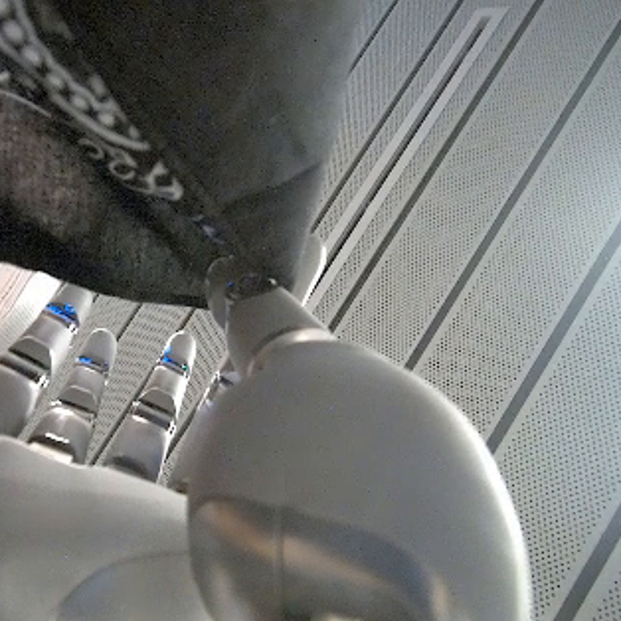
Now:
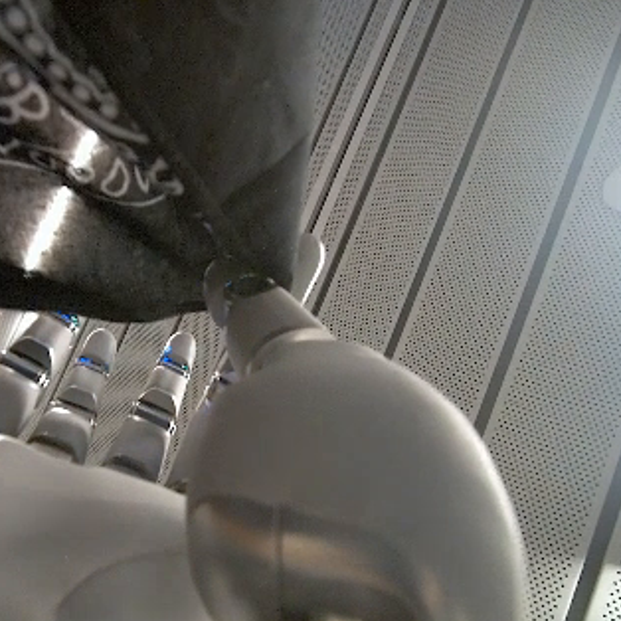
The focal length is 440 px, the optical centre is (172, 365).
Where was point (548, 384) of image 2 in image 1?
[545, 453]
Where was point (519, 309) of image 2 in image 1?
[530, 373]
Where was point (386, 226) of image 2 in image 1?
[414, 262]
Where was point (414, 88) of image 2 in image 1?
[467, 127]
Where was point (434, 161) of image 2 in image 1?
[473, 206]
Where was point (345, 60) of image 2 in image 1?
[402, 83]
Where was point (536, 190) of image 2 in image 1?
[570, 258]
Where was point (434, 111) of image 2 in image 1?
[482, 156]
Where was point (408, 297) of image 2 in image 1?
[423, 338]
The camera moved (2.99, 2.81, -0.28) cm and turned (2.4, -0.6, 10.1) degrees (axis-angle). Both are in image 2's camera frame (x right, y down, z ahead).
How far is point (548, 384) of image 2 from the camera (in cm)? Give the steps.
Same point in image 1: (545, 453)
Lens distortion: small, but non-square pixels can throw off triangulation
Estimated depth ≈ 81.3 cm
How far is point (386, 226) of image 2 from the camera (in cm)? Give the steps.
Same point in image 1: (414, 262)
Lens distortion: small, but non-square pixels can throw off triangulation
Estimated depth ≈ 106.7 cm
